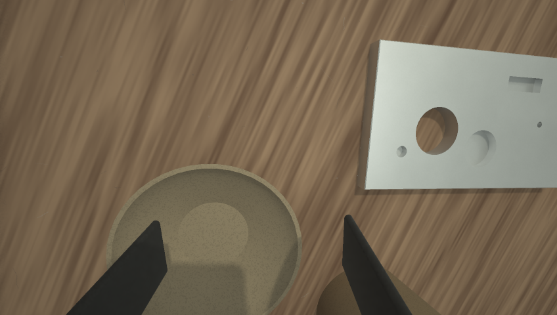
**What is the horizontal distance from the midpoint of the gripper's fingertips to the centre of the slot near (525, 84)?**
203 mm

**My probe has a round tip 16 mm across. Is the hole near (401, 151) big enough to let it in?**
no

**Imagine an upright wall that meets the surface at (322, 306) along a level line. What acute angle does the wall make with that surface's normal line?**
85°

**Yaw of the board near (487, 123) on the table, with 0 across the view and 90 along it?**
2°

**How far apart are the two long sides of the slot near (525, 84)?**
10 mm

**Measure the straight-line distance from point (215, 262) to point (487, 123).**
205 mm

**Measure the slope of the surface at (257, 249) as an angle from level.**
37°

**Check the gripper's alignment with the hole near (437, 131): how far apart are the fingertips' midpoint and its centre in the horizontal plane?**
132 mm

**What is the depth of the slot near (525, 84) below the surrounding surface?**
5 mm

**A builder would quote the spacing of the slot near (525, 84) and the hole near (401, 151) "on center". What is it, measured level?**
100 mm

